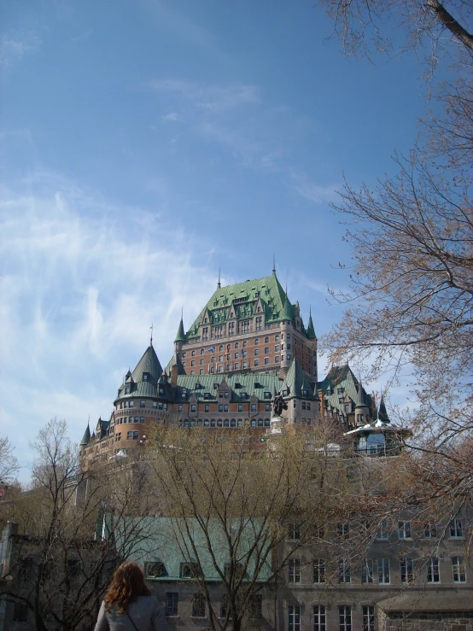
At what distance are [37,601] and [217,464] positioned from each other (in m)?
10.8

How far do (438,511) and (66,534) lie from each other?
25.6m

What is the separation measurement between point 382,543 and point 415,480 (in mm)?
27873

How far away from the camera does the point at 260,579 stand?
37719 mm

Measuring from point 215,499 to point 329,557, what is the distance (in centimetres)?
630

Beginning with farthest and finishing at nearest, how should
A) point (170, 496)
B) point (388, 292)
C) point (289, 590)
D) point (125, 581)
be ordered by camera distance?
point (289, 590) > point (170, 496) > point (388, 292) > point (125, 581)

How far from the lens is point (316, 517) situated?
30562 mm

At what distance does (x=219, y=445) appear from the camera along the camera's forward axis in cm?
4084

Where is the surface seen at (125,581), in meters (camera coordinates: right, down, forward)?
(-1.04, 2.50, 5.90)

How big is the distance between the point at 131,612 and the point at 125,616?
0.07 m

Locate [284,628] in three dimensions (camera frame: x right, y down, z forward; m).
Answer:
(2.79, 18.12, 36.41)

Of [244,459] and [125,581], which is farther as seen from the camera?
[244,459]

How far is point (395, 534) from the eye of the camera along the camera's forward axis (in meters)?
37.7

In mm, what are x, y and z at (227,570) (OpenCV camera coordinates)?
(-486, 13841, 34125)

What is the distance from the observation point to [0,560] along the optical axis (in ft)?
112

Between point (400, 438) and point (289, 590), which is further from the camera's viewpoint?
point (289, 590)

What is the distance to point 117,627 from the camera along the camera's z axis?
5766mm

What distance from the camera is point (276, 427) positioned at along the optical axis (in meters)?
77.6

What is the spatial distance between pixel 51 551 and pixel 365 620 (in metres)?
18.4

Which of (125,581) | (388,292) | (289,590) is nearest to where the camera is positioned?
(125,581)

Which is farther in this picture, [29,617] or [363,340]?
[29,617]

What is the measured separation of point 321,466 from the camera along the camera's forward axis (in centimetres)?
2892

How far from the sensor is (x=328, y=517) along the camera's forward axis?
3184 centimetres
